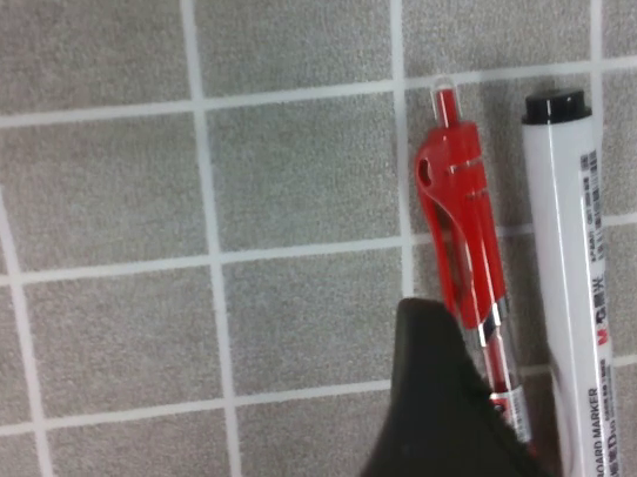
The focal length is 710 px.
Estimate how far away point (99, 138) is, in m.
0.166
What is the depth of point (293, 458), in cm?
18.6
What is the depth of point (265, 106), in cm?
16.8
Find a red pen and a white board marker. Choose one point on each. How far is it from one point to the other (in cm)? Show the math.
Red pen: at (461, 223), depth: about 16.6 cm
White board marker: at (572, 254), depth: about 16.6 cm
Gap in the image plane: about 2.7 cm
Depth gap = 16.6 - 16.6 = 0.0 cm
Distance = sqrt(gap in the image plane^2 + depth gap^2) = sqrt(2.7^2 + 0.0^2) = 2.7 cm
